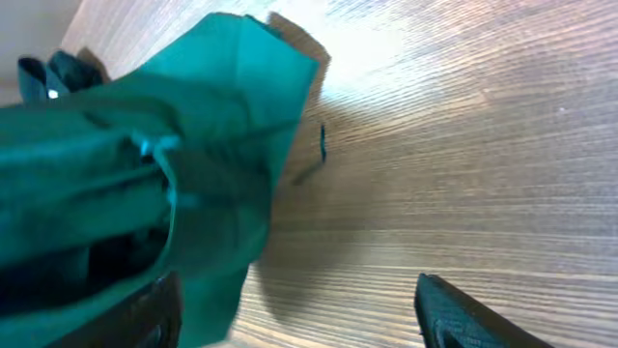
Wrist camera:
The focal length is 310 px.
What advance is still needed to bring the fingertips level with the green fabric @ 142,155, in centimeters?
14.3

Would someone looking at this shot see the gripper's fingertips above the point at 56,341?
yes

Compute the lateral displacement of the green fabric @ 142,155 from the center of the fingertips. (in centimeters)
left 12.2

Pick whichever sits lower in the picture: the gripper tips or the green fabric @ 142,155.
the gripper tips

